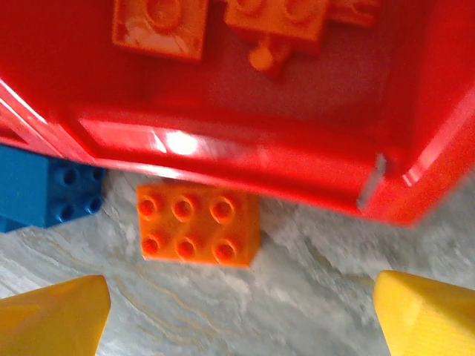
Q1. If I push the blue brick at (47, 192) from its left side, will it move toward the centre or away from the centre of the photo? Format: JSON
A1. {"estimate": "toward the centre"}

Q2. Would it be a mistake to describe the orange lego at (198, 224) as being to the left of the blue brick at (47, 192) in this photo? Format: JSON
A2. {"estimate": "yes"}

